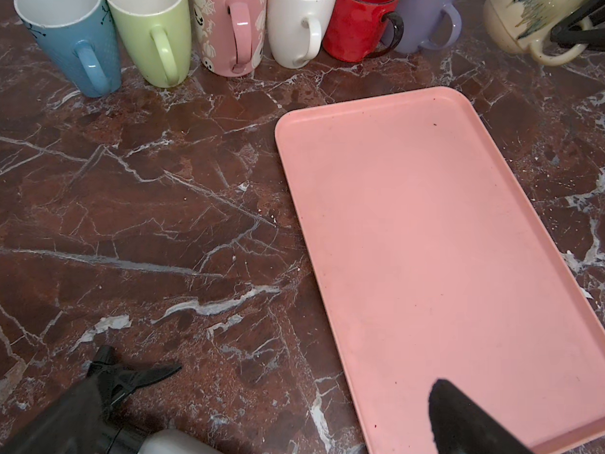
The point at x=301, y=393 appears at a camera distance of 30.3 cm.
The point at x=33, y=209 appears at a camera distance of 31.3 cm.
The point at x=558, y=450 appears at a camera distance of 32.0 cm.
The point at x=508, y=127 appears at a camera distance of 46.8 cm.
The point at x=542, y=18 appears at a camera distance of 39.2 cm.
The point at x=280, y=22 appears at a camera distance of 37.4 cm.
